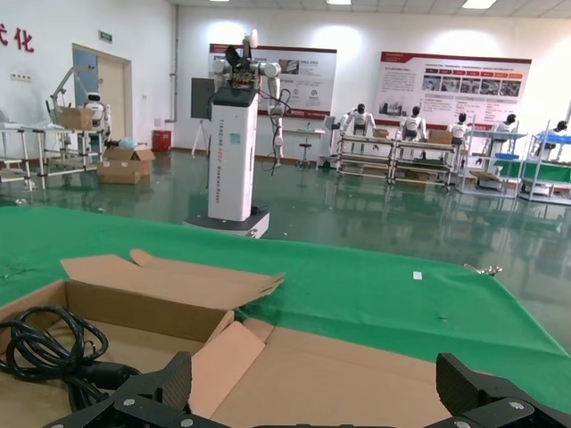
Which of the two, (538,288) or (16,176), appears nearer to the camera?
(538,288)

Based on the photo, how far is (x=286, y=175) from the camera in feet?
19.55

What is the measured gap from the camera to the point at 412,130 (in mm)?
5839

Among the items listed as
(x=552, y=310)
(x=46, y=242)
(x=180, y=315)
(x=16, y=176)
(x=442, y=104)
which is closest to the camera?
(x=180, y=315)

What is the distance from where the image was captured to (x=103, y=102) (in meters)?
5.78

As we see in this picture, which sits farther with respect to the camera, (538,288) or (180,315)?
(538,288)

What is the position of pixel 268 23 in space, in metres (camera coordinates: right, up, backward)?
(-0.358, 3.573, -6.439)

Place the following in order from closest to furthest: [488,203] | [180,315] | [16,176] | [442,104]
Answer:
[180,315] → [16,176] → [488,203] → [442,104]

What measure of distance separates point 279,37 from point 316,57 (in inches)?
30.97

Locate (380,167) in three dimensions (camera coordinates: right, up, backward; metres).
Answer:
(1.660, 0.873, -6.238)

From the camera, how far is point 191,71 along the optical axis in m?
6.94

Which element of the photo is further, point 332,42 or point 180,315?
point 332,42

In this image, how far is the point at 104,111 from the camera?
5.18 meters

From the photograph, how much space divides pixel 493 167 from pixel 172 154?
592.3 centimetres

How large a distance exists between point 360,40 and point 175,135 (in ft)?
13.42

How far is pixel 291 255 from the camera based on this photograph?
765 millimetres

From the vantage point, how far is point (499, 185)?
5.67m

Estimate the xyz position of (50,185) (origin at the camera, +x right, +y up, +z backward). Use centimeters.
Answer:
(-304.0, 39.9, -443.8)

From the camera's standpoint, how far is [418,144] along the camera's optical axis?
5.83 metres

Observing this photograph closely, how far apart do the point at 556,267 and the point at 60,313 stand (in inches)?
144.89

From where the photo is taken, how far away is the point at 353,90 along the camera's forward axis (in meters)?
6.48

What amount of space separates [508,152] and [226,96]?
16.991 ft

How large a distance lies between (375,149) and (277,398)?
6295mm
